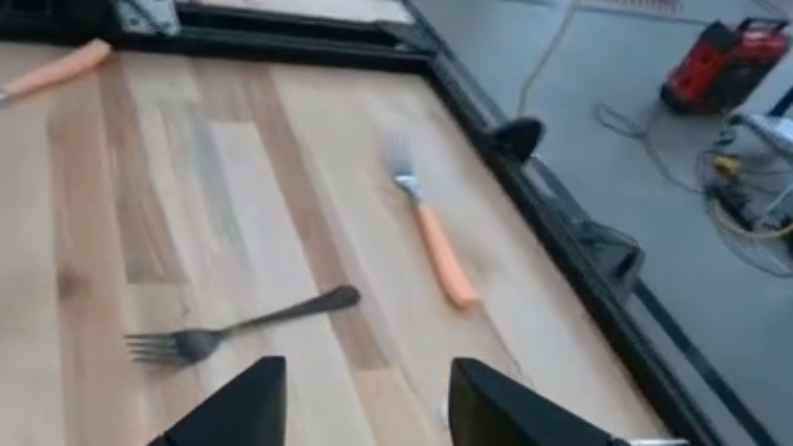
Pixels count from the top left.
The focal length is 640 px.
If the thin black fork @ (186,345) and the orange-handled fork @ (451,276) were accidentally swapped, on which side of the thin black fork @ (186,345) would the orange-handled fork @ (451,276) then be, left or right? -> Left
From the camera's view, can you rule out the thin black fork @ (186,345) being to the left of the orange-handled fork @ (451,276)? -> No
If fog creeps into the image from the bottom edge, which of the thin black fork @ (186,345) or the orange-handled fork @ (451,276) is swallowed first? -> The thin black fork
